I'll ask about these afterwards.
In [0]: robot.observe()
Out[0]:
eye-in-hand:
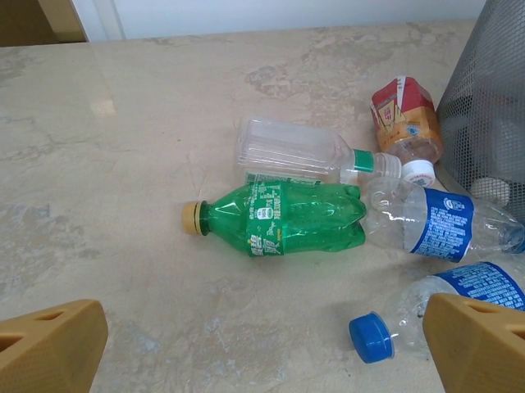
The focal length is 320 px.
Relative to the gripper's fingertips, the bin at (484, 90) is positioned 194 mm right, 33 mm up and 220 mm forward.
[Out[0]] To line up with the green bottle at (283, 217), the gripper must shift right.
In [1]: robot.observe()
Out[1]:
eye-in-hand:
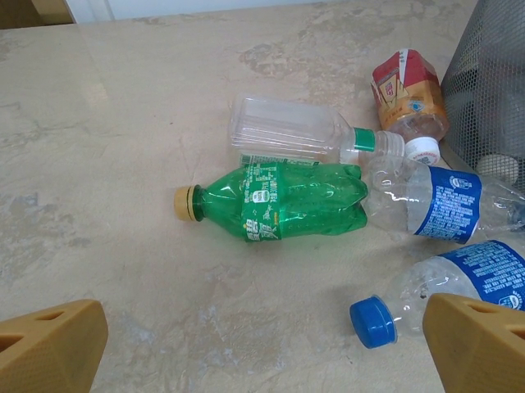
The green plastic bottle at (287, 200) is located 166 mm from the end effector's fingertips.
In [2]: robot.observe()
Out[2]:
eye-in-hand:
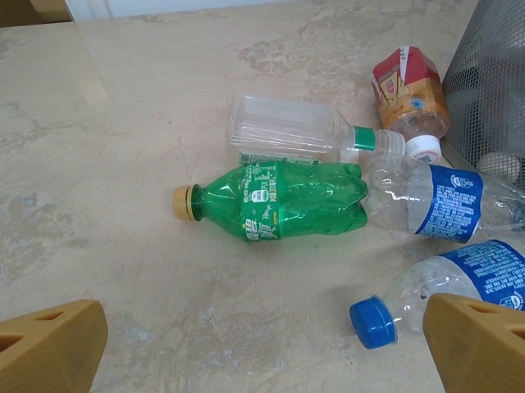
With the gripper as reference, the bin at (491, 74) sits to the right.
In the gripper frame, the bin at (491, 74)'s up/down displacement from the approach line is 47 mm up.
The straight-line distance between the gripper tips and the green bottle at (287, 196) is 166 mm.
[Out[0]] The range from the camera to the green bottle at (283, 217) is 270 mm.
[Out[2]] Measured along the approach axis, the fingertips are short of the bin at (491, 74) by 205 mm.
